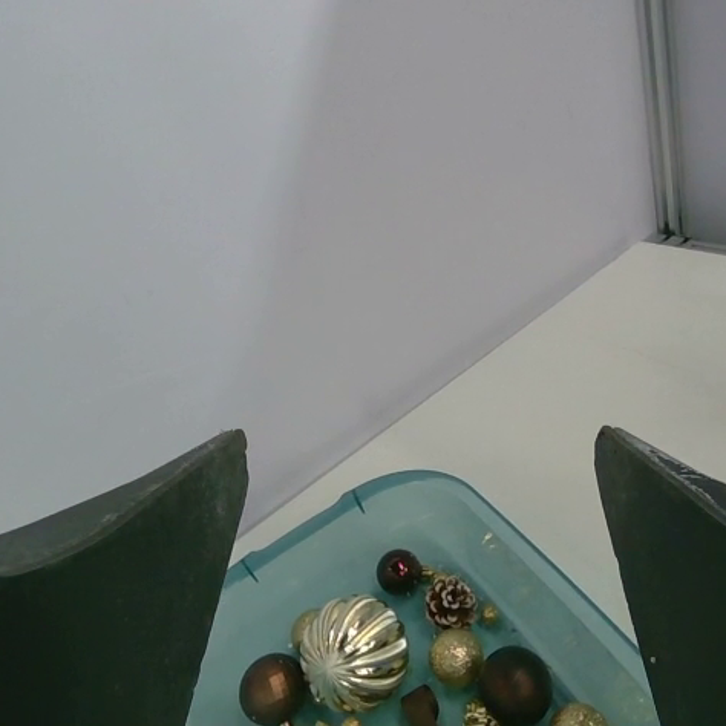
Q: What should the robot do to move the pinecone at (x=451, y=601) to where the dark red ball at (x=400, y=570) is? Give the distances along the camera's left/right, up/down and forward/back. In cm, please. A rough figure will do. Positive means right and up and forward.
A: (-4, 1, 4)
Q: Based on the image, is the pinecone more than 7 cm across? Yes or no?
A: no
Q: Is the dark red ball at (x=400, y=570) wider than 9 cm in width? Yes or no?
A: no
Q: Does the width of the gold ball at (x=455, y=651) exceed 2 cm? Yes or no?
A: yes
Q: Measured from the camera's view, what's the offset of the dark red ball at (x=400, y=570) from the gold ball at (x=455, y=651) in left/right, up/down and forward/back? In cm, please. A rough figure will do. Use signs: + is right and up and forward.
A: (-4, 3, 7)
